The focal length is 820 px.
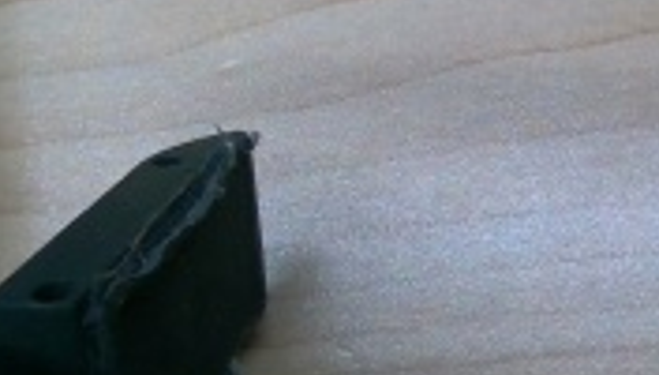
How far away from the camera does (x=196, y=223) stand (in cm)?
7.9

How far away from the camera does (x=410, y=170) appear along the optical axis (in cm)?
11.2

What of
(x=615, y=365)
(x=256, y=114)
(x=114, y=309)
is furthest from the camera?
(x=256, y=114)

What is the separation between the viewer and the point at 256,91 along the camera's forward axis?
12.1 cm

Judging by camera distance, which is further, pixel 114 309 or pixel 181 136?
pixel 181 136

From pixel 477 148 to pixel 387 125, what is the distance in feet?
0.04

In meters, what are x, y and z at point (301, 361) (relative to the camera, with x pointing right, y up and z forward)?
(-0.003, -0.021, 0.105)

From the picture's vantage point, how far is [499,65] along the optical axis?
11.6 centimetres

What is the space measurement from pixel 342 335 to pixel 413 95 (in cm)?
3.5

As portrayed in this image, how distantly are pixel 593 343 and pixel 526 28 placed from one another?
4.8cm

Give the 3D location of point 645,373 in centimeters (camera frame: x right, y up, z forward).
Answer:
(3.8, -2.3, 9.5)

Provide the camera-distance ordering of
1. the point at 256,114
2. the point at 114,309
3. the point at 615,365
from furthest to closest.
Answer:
the point at 256,114 > the point at 615,365 > the point at 114,309

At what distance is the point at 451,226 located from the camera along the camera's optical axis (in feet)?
0.35

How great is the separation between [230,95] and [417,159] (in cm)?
2.9

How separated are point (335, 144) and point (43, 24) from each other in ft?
0.16

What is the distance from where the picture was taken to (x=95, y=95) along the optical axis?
12.6 cm

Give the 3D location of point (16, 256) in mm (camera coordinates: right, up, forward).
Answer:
(-39, -9, 117)

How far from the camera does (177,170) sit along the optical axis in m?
0.09

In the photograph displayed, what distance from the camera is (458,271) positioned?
0.10 metres

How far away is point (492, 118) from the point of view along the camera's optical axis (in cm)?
11.3

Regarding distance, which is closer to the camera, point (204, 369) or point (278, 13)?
point (204, 369)

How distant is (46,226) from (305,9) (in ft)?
0.15

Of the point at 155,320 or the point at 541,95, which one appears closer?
the point at 155,320
